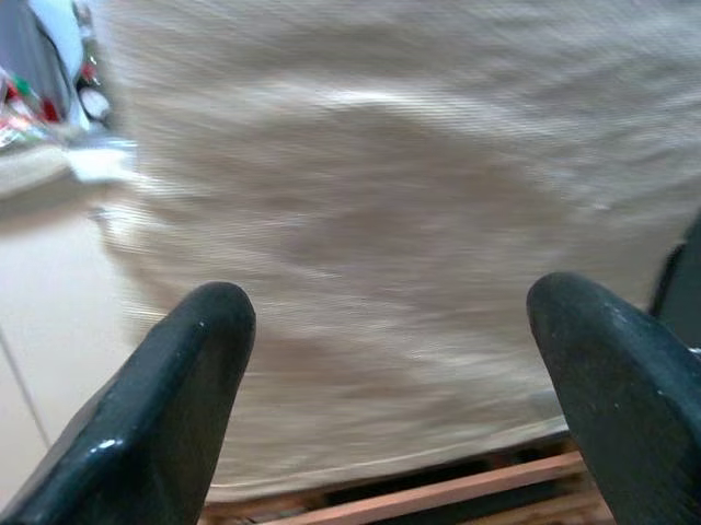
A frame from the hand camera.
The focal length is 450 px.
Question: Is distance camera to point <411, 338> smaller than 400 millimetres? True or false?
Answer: True.

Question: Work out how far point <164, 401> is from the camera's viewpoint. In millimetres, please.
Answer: 60

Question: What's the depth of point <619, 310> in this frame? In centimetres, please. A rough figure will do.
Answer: 8

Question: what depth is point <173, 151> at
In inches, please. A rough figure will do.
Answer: 6

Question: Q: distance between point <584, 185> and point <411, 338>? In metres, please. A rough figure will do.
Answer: 0.10

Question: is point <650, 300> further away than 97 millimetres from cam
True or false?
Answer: True.

